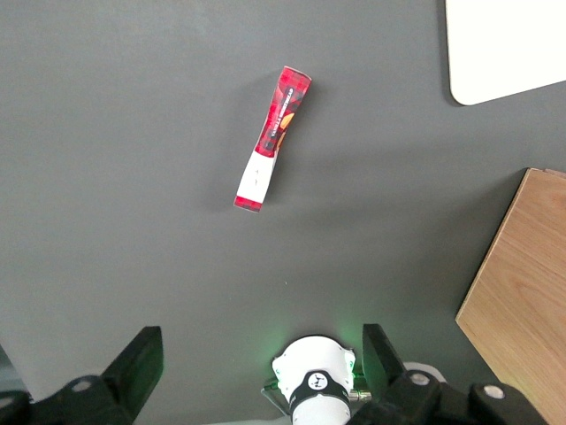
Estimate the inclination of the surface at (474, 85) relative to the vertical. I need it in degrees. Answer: ~90°.
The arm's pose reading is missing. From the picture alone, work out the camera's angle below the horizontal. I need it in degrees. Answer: ~67°.
